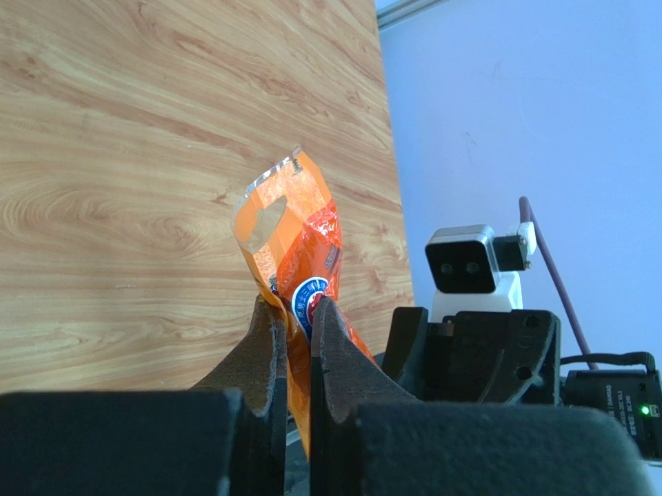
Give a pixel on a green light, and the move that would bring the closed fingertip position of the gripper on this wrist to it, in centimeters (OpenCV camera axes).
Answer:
(643, 408), offset (19.8, 7.7, 12.9)

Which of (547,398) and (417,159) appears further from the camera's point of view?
(417,159)

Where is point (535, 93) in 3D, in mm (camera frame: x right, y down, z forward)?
(369, -280, 832)

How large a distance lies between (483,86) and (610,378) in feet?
2.333

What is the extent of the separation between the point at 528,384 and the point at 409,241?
2.320 ft

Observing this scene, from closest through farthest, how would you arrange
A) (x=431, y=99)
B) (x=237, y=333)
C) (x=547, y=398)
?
(x=547, y=398) < (x=237, y=333) < (x=431, y=99)

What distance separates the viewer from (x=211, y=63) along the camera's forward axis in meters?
0.469

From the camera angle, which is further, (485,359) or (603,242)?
(603,242)

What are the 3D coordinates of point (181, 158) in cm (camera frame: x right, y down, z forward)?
(-14.0, -8.3, 41.1)

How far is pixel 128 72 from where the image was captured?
374mm

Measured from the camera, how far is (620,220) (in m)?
0.764

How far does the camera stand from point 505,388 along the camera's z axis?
0.231m

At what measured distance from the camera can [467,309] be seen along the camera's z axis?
11.77 inches

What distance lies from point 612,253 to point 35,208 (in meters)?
0.823

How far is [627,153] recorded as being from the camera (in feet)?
2.496

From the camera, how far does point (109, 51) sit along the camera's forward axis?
0.360m

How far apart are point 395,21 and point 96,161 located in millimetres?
810

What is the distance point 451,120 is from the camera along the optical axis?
901 mm
